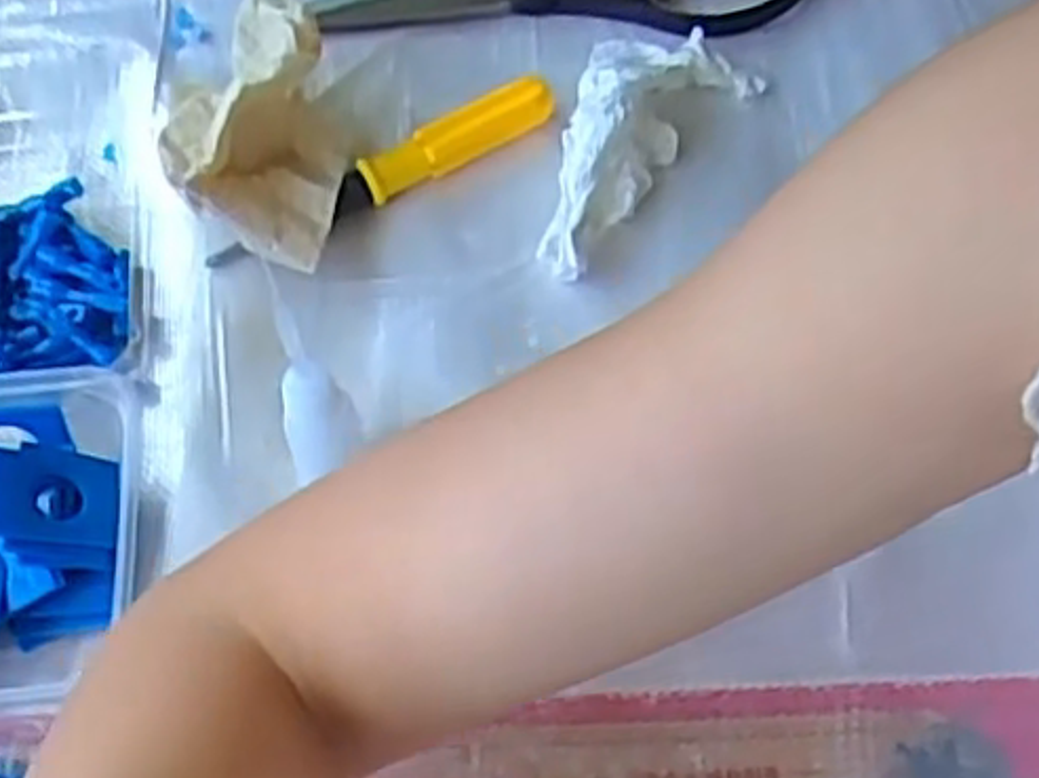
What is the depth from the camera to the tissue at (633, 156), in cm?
48.6
